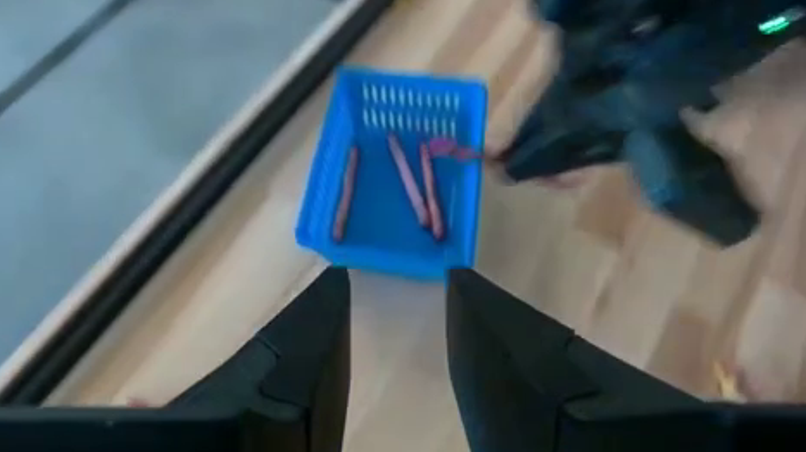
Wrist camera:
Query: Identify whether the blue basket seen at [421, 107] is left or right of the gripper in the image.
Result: Right
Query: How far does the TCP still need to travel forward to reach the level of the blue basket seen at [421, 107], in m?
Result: 0.341 meters
